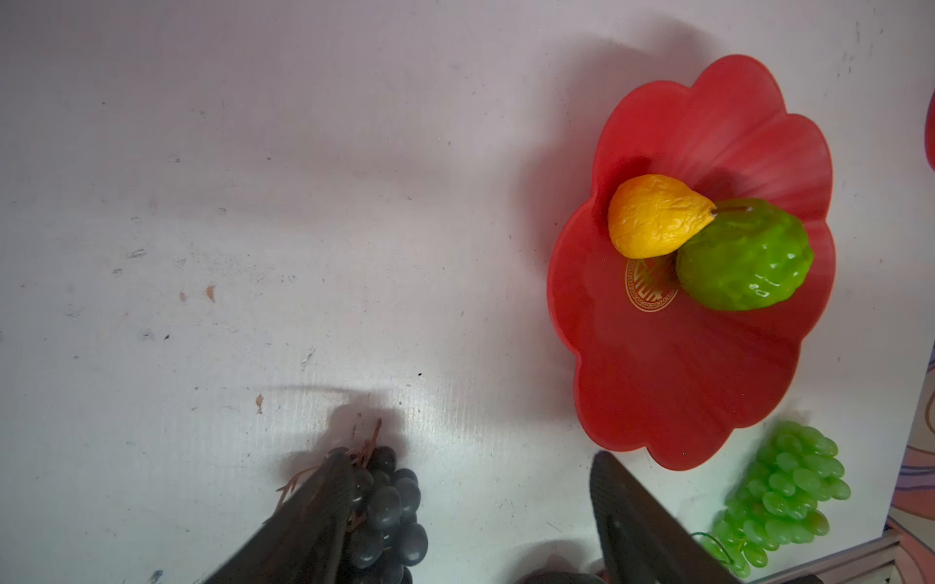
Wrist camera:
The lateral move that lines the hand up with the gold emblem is 0.149 m to the right.
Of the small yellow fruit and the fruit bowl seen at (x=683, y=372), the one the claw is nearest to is the small yellow fruit.
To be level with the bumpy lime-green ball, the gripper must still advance 0.136 m.
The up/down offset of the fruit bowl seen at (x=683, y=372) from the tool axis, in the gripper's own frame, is 0.095 m down.
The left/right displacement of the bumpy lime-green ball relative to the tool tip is 0.185 m to the right.
